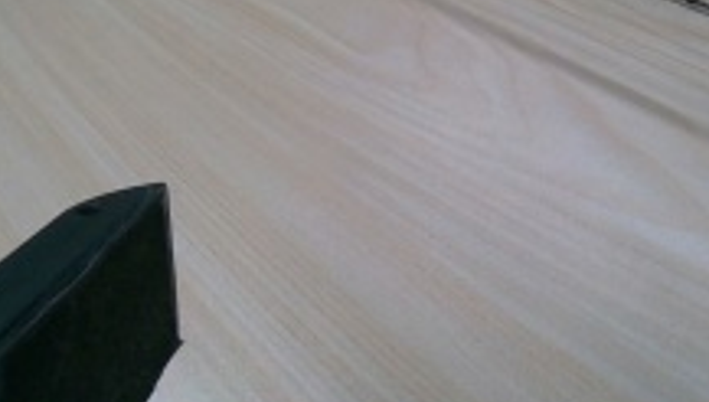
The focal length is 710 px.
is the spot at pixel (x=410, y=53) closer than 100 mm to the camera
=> Nope
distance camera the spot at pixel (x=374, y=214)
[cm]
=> 20.7 cm
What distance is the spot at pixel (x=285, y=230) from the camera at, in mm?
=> 213 mm
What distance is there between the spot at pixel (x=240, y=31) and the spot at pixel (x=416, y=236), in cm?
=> 12.2 cm
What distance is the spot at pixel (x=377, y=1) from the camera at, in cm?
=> 26.2 cm
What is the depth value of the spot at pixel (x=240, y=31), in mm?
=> 273 mm
